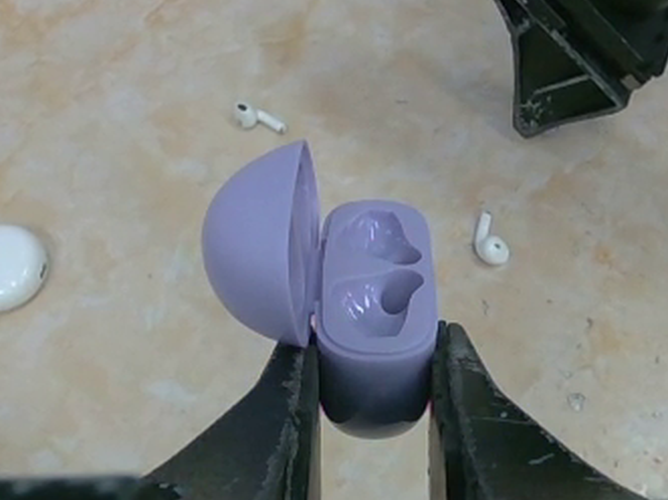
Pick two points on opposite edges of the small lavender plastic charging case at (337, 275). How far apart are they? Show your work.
Physical size: about 4.5 cm
Edges: (240, 171), (429, 374)
Size in pixels = sqrt((429 - 240)^2 + (374 - 171)^2) = 277 px
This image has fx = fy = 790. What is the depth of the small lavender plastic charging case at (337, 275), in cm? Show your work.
Depth = focal length * physical size / size in pixels = 790 * 4.5 / 277 = 12.8 cm
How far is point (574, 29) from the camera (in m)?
0.37
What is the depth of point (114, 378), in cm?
40.0
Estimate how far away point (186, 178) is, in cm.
45.9
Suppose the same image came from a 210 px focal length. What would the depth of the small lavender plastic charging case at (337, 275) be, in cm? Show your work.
Depth = focal length * physical size / size in pixels = 210 * 4.5 / 277 = 3.4 cm
